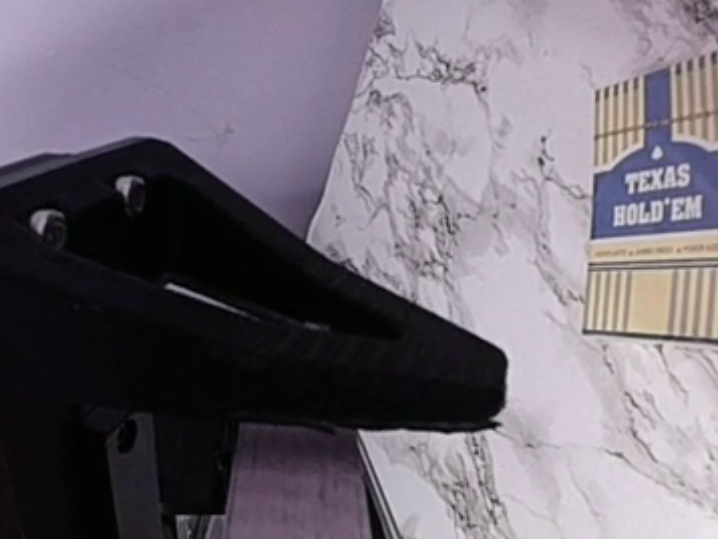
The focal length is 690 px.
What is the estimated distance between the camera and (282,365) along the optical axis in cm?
7.9

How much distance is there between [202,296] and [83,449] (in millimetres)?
41

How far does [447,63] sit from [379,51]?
0.11 metres

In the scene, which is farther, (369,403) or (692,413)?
(692,413)

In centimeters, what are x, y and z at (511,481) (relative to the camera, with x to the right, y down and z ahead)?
(6.8, 9.2, 28.9)

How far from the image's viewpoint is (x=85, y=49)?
49.8 cm

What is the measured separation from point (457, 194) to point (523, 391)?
0.399ft

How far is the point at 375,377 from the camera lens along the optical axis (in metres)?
0.08

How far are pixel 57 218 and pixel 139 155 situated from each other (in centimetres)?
2.5

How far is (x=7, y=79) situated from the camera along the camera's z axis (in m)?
0.49

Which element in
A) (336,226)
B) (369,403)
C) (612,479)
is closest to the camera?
(369,403)

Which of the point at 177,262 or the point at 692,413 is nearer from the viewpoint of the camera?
the point at 177,262

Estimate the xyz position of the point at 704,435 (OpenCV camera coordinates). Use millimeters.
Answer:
(112, 51, 201)

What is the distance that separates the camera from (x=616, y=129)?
231 mm

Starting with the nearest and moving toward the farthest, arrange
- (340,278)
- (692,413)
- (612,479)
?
(340,278) < (692,413) < (612,479)

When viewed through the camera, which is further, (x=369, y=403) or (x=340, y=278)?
(x=340, y=278)

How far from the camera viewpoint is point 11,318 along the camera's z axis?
0.235 ft

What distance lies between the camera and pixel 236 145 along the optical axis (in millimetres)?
575

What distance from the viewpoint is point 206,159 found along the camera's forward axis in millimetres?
577

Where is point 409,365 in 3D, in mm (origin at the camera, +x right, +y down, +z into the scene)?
(6, 12, 85)

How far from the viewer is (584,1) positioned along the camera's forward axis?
0.925ft

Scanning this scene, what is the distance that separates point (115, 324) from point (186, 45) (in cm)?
49.2

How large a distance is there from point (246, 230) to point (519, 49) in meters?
0.26
